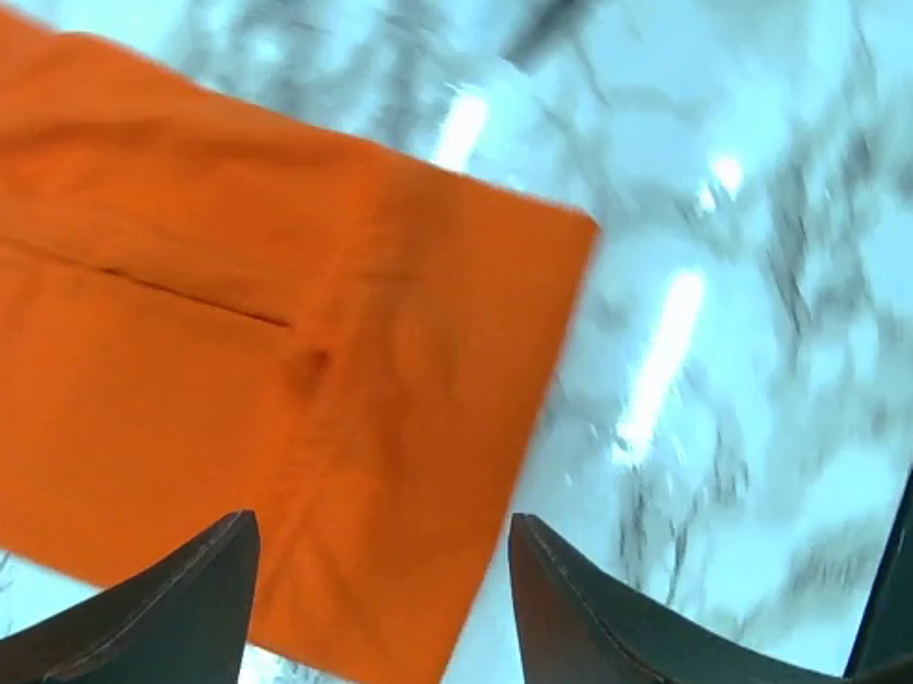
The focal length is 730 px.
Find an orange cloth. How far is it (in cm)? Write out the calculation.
Location: (131, 305)
Endpoints: (47, 563), (217, 95)
Apparent size = √((217 − 47)² + (563 − 95)²) = 498 px
Real size ≈ 20.4 cm
Distance = focal length × real size ÷ apparent size = 730 × 20.4 ÷ 498 = 29.9 cm
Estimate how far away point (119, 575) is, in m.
0.286
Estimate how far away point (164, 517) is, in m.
0.287
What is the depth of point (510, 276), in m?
0.292
